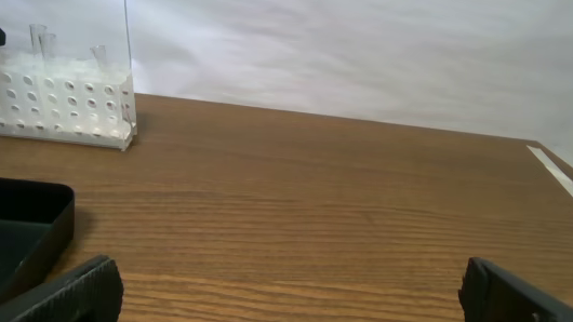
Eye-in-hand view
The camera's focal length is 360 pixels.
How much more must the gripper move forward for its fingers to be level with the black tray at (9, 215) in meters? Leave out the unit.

0.185

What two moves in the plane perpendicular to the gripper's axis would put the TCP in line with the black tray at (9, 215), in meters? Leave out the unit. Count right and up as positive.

(-0.261, -0.116)

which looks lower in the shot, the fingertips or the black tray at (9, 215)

the fingertips

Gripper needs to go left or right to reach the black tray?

left

